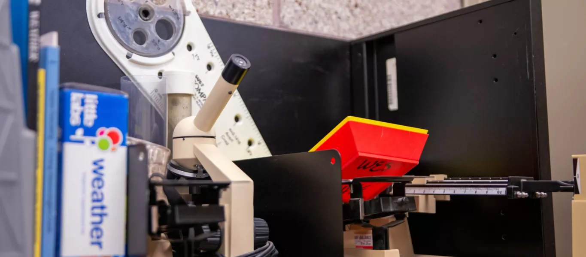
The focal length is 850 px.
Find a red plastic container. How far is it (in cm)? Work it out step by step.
Position in the image: (374, 151)
Edge pixels: (309, 151), (422, 149)
Size in pixels = sqrt((422 - 309)^2 + (151 - 149)^2) = 113 px
Physical size ≈ 14.0 cm
Distance = focal length * physical size / size in pixels = 850 * 14.0 / 113 = 105.3 cm
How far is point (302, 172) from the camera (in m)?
1.022
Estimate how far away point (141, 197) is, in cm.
79.7
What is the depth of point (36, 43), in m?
0.798
